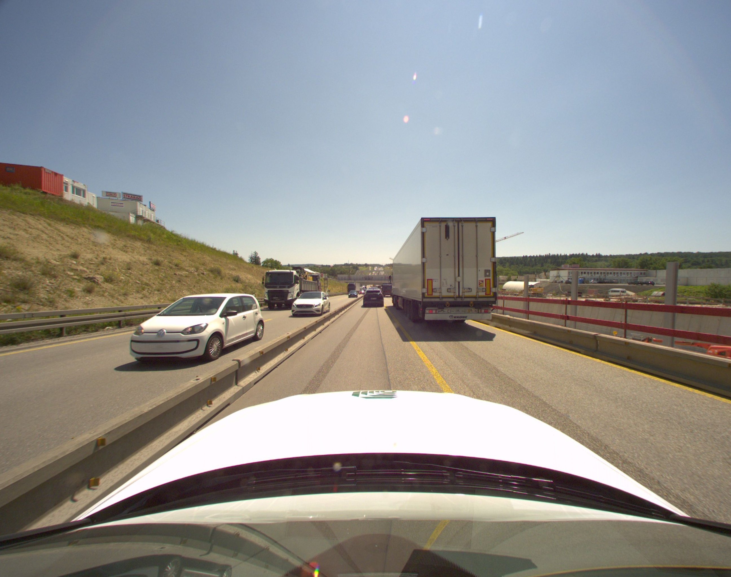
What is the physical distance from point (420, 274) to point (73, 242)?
23369 mm

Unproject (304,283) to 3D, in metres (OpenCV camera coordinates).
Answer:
(-5.98, -0.29, 24.78)

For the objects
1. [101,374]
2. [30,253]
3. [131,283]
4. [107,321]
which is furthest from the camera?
[131,283]

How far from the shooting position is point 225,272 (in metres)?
34.0

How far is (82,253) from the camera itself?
17.6m

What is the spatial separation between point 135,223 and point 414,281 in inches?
1287

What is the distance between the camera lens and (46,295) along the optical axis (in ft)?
40.8

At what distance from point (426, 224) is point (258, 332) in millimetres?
6356

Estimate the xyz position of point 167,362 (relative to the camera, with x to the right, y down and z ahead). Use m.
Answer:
(-4.37, 1.59, 5.87)

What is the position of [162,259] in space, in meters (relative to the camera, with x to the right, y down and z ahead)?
(-18.11, -2.35, 23.76)

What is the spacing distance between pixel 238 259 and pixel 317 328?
1633 inches

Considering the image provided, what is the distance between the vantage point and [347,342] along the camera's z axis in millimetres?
7874

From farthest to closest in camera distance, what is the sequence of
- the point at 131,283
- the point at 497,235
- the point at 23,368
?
the point at 131,283 → the point at 497,235 → the point at 23,368

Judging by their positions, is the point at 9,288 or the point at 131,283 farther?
the point at 131,283

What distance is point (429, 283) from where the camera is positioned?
9114 mm

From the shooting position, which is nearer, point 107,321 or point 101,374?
point 101,374

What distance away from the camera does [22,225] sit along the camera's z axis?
16.5 meters

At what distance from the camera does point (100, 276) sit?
16642 millimetres

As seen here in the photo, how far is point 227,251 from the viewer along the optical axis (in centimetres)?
4459

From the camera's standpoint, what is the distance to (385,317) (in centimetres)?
1474

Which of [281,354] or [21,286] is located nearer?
[281,354]

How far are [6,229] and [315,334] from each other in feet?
65.7

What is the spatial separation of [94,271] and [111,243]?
665 cm
